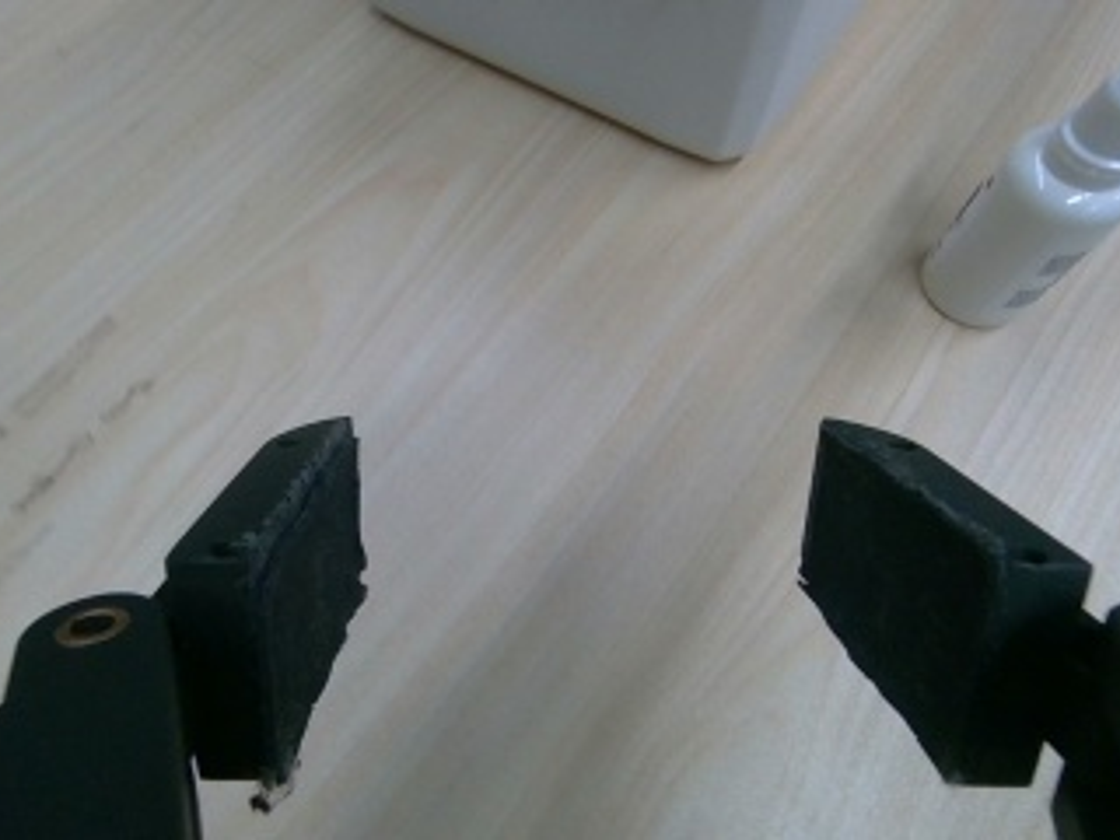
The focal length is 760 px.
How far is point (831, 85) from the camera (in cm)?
25.5
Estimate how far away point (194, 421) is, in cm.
21.9
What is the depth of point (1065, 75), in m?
0.253
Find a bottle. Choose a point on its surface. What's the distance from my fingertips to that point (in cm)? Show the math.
Where the fingertips would meet: at (582, 471), depth ~ 11.4 cm
Bottle: at (1065, 194), depth ~ 17.2 cm
Ahead = object depth - fingertip depth = 17.2 - 11.4 = 5.8 cm
Right of the fingertips ~ 11.6 cm
Down from the fingertips ~ -5.9 cm
Distance = sqrt(ahead**2 + right**2 + down**2) = sqrt(5.8**2 + 11.6**2 + (-5.9)**2) = 14.2 cm
